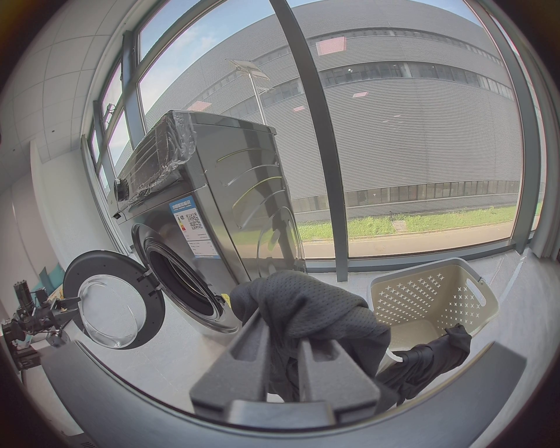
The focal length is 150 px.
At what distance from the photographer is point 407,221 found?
70.7cm

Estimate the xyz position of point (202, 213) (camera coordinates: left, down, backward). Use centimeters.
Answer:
(11.2, -1.5, -20.8)

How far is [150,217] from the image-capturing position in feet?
0.871

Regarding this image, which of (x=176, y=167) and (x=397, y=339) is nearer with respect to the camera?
(x=176, y=167)

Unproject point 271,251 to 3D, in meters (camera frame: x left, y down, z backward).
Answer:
(0.020, 0.071, -0.382)

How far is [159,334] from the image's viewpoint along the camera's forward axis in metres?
0.706

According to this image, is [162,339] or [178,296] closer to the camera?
[178,296]

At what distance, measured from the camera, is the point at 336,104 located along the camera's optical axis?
579mm

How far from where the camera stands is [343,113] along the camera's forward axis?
591mm

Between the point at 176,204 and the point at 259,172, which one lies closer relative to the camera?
the point at 176,204

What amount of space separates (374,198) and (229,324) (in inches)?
33.87

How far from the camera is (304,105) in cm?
61.0

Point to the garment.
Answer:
[309,314]

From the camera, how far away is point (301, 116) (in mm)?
645

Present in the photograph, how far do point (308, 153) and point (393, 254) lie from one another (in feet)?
2.622

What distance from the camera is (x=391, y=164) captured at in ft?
2.034

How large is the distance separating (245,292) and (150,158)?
10.03 inches

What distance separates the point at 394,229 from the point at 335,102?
2.463ft
